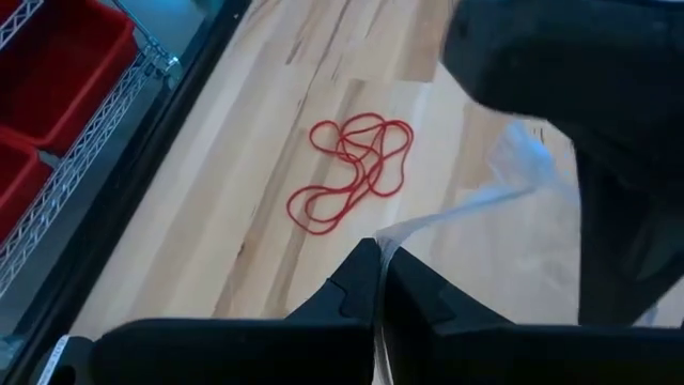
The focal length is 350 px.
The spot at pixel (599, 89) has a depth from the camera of 2.4in.
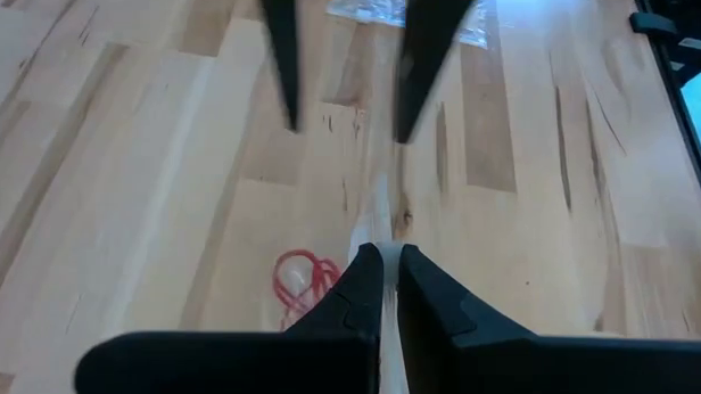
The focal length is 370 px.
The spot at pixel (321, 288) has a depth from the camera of 9.6in.
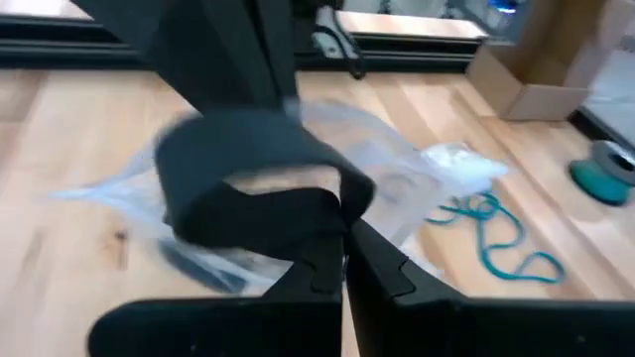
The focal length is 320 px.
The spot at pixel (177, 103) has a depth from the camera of 12.9in.
